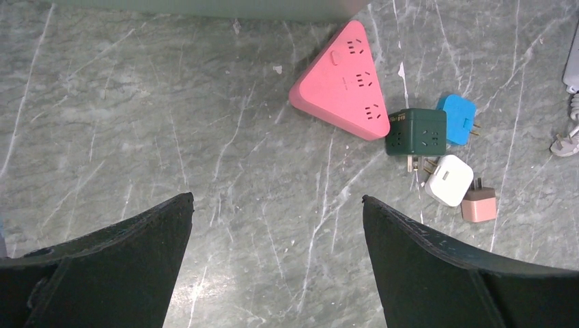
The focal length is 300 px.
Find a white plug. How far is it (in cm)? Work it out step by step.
Location: (451, 178)
Endpoints: (438, 201), (461, 160)
Size in the image = √((461 − 438)² + (201 − 160)²) = 47 px
Actual size ≈ 6.8 cm
Depth = focal length × actual size ÷ size in the image = 300 × 6.8 ÷ 47 = 43.4 cm
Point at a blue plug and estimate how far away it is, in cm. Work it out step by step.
Location: (459, 107)
Endpoints: (451, 94), (467, 141)
Size in the image = √((467 − 451)² + (141 − 94)²) = 50 px
Actual size ≈ 7.2 cm
Depth = focal length × actual size ÷ size in the image = 300 × 7.2 ÷ 50 = 43.2 cm
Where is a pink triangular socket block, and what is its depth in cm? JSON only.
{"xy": [336, 92], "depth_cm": 35.1}
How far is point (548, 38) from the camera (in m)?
0.475
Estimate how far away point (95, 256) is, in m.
0.075
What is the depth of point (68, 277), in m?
0.066
